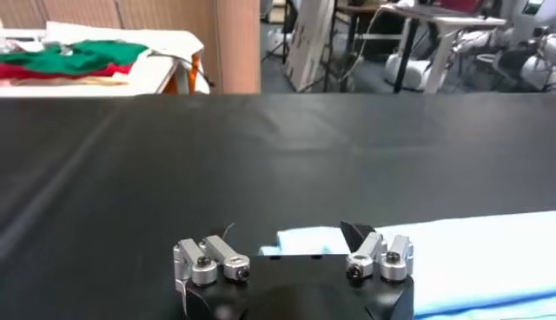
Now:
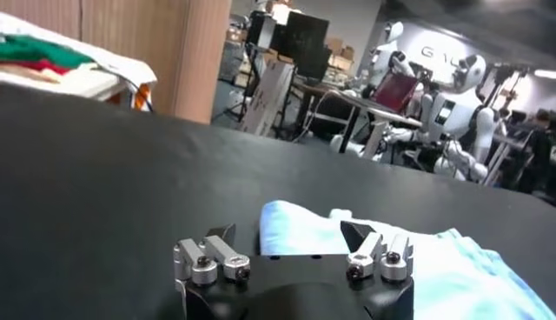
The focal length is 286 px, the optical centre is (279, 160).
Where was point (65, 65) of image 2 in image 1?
[127, 62]
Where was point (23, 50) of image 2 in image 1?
[91, 58]
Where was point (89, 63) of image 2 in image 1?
[144, 52]
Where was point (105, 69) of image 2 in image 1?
[158, 52]
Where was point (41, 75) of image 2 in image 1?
[112, 80]
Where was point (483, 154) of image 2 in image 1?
out of view
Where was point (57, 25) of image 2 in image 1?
[97, 12]
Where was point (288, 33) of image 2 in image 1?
out of view
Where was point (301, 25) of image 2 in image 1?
out of view
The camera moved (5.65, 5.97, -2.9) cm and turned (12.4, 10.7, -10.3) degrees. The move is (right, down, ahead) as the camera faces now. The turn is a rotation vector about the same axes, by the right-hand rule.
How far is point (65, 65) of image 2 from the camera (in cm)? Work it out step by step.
Match in image 1: (127, 62)
Lens distortion: small
Corrected for the turn = (127, 62) rotated by (-12.4, -10.7, 10.3) degrees = (80, 88)
Disparity in y = 88 - 65 = 23 px
Pixels from centre = 88 - 160 = -72 px
Depth = (focal length * move down - pixels from centre * move ahead) / disparity = (286 * 5.97 - (-72) * (-2.9)) / 23 = (1707.42 - 208.8) / 23 = 1498.62 / 23 = 65.2 cm
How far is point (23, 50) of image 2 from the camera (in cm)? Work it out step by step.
Match in image 1: (91, 58)
Lens distortion: small
Corrected for the turn = (91, 58) rotated by (-12.4, -10.7, 10.3) degrees = (39, 75)
Disparity in y = 75 - 50 = 25 px
Pixels from centre = 75 - 160 = -85 px
Depth = (focal length * move down - pixels from centre * move ahead) / disparity = (286 * 5.97 - (-85) * (-2.9)) / 25 = (1707.42 - 246.5) / 25 = 1460.92 / 25 = 58.4 cm
